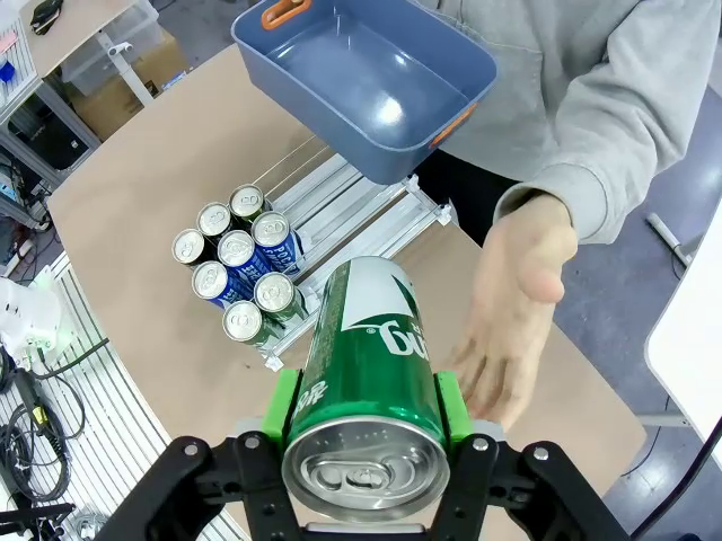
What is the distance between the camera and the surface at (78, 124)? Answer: approximately 143.0 cm
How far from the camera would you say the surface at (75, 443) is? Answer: approximately 71.4 cm
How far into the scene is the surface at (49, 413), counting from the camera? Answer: approximately 72.1 cm
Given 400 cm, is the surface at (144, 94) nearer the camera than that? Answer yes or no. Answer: yes
